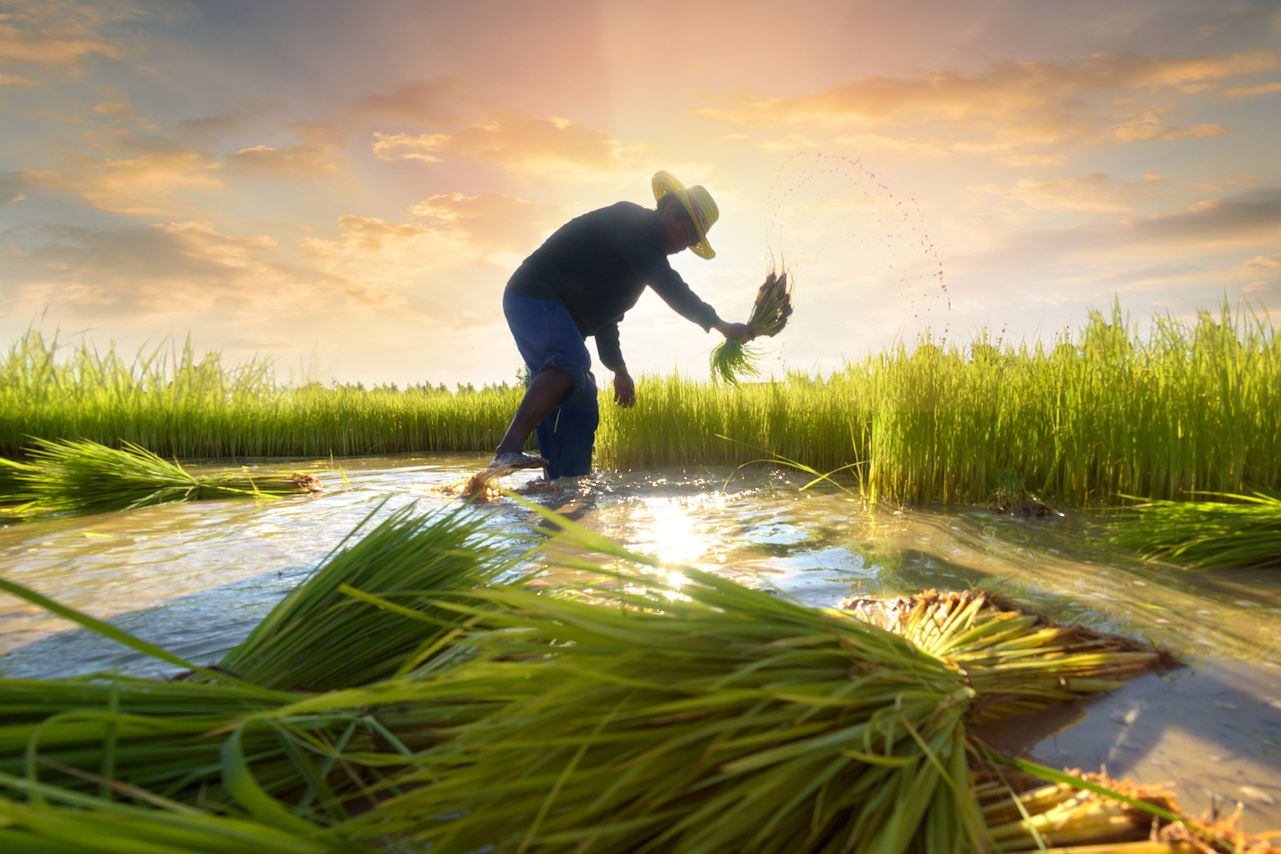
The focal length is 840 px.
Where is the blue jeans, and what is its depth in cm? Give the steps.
Position in the image: (573, 362)
Endpoints: (536, 299), (582, 474)
Apparent size = sqrt((582 - 536)^2 + (474 - 299)^2) = 181 px
True size: about 75.6 cm
Depth = focal length * true size / apparent size = 840 * 75.6 / 181 = 350.9 cm
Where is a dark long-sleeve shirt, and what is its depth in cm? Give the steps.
Position in the image: (608, 273)
Endpoints: (522, 262), (715, 309)
Apparent size = sqrt((715 - 522)^2 + (309 - 262)^2) = 199 px
True size: about 82.4 cm
Depth = focal length * true size / apparent size = 840 * 82.4 / 199 = 347.8 cm
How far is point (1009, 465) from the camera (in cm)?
289.5
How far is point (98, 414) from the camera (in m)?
4.765
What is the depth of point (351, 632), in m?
1.322
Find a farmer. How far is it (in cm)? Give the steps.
Position in the image: (595, 310)
Endpoints: (504, 471), (674, 177)
Apparent size = sqrt((674 - 504)^2 + (471 - 177)^2) = 340 px
True size: about 140.8 cm
Depth = focal length * true size / apparent size = 840 * 140.8 / 340 = 347.9 cm
